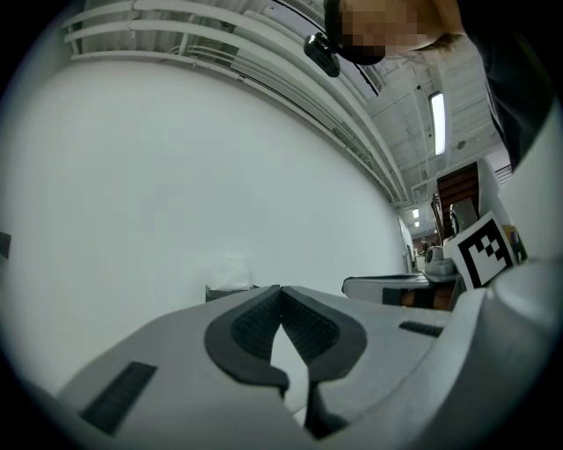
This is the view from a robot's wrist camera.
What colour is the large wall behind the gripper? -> White
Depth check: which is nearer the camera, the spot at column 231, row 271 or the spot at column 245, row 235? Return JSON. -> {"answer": "spot at column 231, row 271"}
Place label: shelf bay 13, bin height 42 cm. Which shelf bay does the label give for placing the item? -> The label gives shelf bay 13.
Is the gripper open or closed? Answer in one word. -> Closed
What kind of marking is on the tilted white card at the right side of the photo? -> A black-and-white square marker pattern
